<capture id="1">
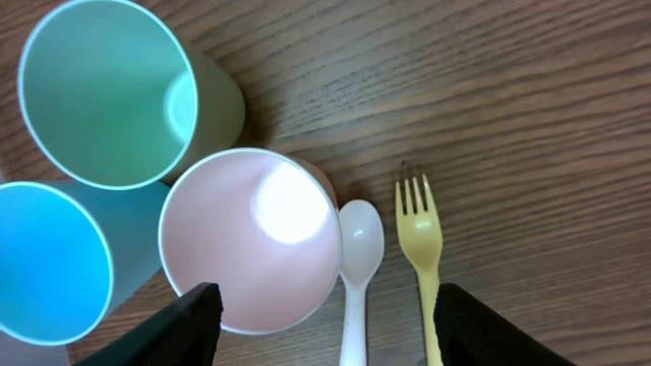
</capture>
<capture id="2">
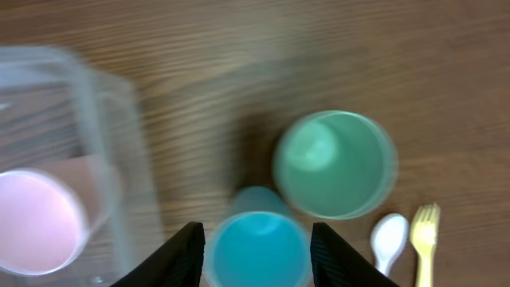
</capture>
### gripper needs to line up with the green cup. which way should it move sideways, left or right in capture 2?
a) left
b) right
b) right

